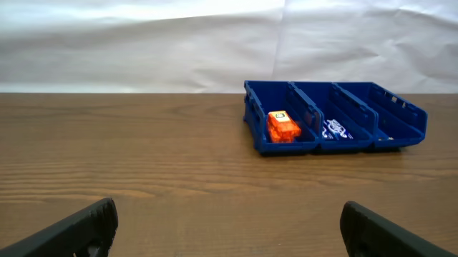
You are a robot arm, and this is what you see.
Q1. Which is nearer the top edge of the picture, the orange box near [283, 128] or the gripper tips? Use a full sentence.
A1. The orange box near [283, 128] is nearer the top of the picture than the gripper tips.

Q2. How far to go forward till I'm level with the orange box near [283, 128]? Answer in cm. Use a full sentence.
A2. Projected onto the approach axis, the distance from the fingertips to the orange box near [283, 128] comes to 29.1 centimetres.

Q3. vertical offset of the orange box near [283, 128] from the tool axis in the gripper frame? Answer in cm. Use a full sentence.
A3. The up/down offset of the orange box near [283, 128] from the tool axis, in the gripper's frame, is 10.3 centimetres down.

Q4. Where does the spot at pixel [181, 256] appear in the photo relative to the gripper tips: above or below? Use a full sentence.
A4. The spot at pixel [181, 256] appears below the gripper tips in the photo.

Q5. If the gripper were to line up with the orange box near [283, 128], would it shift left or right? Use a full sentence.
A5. To reach the orange box near [283, 128], the hand has to go right.

